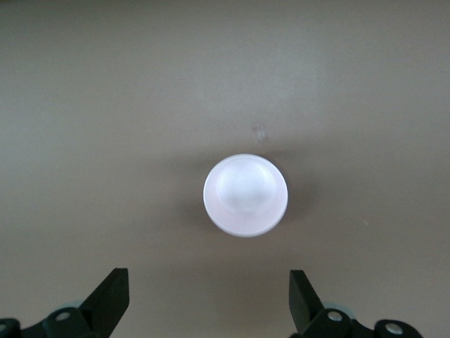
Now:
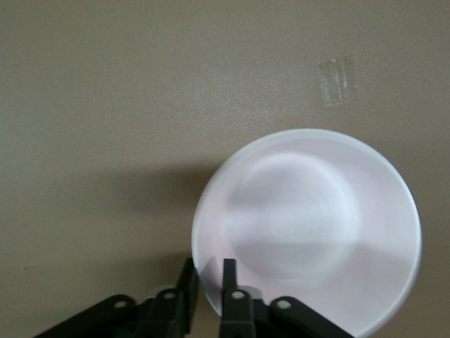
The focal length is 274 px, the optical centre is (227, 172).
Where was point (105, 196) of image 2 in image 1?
[163, 187]
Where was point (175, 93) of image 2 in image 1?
[190, 142]
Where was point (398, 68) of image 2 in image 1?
[286, 128]
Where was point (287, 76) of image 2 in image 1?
[238, 133]
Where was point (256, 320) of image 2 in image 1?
on the gripper
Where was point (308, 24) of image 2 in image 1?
[245, 111]
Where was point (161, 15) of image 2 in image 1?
[182, 110]
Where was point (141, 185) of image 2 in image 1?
[178, 182]
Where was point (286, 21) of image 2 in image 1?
[236, 110]
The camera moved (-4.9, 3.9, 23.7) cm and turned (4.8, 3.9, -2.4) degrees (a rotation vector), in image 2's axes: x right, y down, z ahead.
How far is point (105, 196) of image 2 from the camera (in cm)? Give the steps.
Same point in image 1: (163, 187)
Lens distortion: small
Corrected for the turn = (163, 187) rotated by (-4.8, -3.9, 2.4) degrees = (141, 208)
Shift in x = 141 - 105 = 36 px
Pixels from centre = 141 - 227 = -86 px
Depth = (focal length × move right - pixels from centre × move ahead) / shift = (274 × (-4.9) - (-86) × 23.7) / 36 = (-1342.6 - (-2038.2)) / 36 = 695.6 / 36 = 19.3 cm
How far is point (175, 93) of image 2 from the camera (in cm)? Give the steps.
Same point in image 1: (190, 142)
Lens distortion: small
Corrected for the turn = (190, 142) rotated by (-4.8, -3.9, 2.4) degrees = (172, 163)
Shift in y = 163 - 93 = 70 px
Pixels from centre = 163 - 172 = -9 px
Depth = (focal length × move down - pixels from centre × move ahead) / shift = (274 × 3.9 - (-9) × 23.7) / 70 = (1068.6 - (-213.3)) / 70 = 1281.9 / 70 = 18.3 cm
